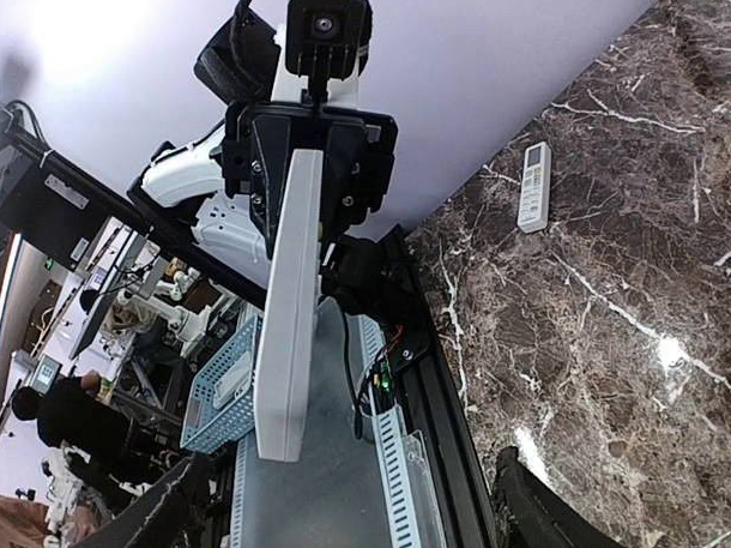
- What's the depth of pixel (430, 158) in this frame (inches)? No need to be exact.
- 26 inches
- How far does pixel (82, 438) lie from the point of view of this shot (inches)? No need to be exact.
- 78 inches
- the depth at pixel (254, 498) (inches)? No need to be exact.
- 24 inches
